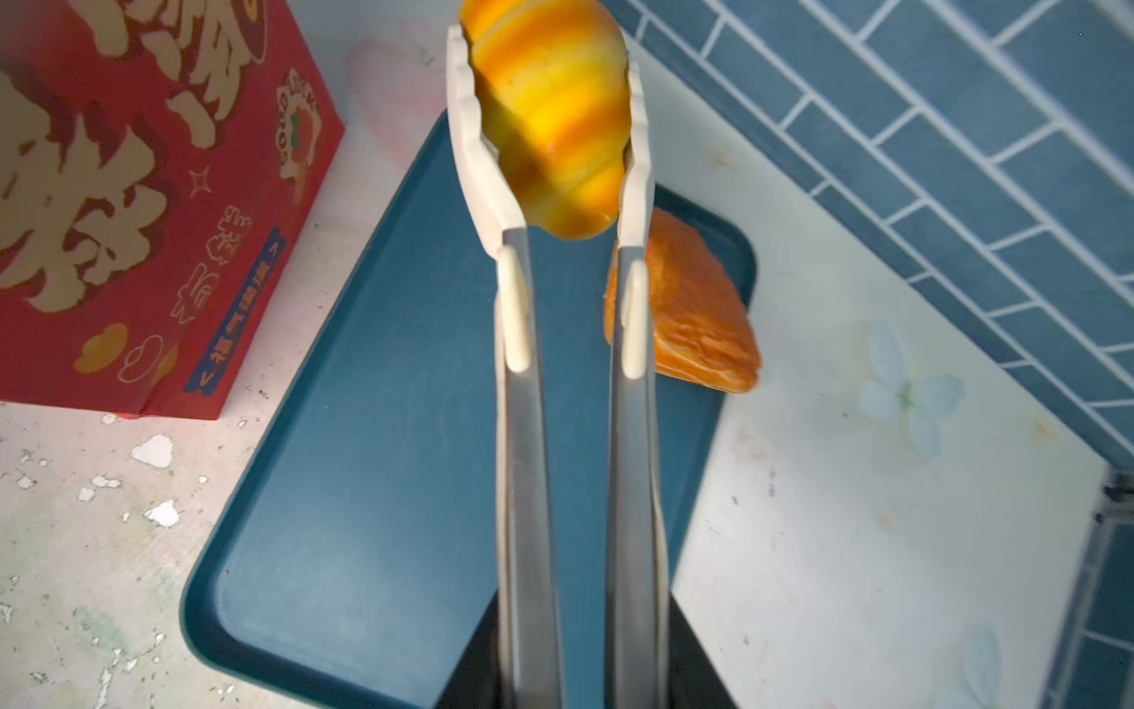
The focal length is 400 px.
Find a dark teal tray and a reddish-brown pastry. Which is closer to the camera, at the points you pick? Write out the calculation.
Dark teal tray: at (340, 589), depth ≈ 24.2 cm
Reddish-brown pastry: at (706, 353), depth ≈ 27.2 cm
Comparison: 24.2 < 27.2
Answer: dark teal tray
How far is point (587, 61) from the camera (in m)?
0.124
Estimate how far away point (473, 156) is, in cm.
10.8
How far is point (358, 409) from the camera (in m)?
0.260
